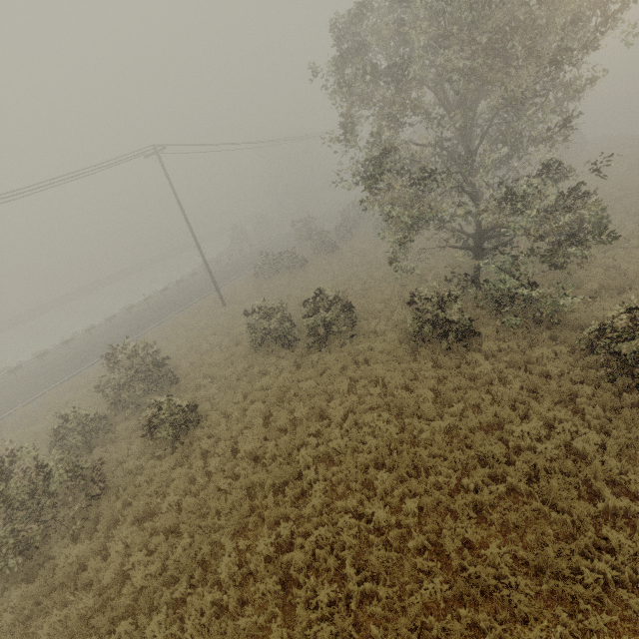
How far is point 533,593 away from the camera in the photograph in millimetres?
6023

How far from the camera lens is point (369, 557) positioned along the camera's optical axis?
276 inches

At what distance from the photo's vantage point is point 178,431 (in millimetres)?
13578

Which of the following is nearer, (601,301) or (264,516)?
(264,516)

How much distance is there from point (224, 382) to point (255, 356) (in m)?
2.23

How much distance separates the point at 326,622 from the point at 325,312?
38.3ft

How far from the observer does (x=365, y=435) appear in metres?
10.8

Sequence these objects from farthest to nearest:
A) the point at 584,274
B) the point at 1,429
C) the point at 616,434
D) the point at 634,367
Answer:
the point at 1,429 > the point at 584,274 > the point at 634,367 > the point at 616,434

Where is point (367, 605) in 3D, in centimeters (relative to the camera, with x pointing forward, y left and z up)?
(692, -105, -620)

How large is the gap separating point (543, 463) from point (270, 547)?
710cm

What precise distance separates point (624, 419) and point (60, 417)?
2050cm

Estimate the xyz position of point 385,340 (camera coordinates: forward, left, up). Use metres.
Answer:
(15.21, -3.16, -1.02)

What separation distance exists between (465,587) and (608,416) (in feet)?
20.5

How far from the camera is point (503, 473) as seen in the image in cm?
813

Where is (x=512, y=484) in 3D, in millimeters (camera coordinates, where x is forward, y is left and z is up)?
(8086, -4889, -4182)

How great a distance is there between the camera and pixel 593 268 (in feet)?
48.9

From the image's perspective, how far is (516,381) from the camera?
1069 cm

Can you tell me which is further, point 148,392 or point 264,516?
point 148,392

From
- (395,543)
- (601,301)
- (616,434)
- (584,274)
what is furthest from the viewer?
(584,274)

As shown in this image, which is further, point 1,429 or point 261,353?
point 1,429

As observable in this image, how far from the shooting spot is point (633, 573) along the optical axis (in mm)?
6180

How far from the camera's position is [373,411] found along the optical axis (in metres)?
11.5

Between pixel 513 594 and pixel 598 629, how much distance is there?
1.36m
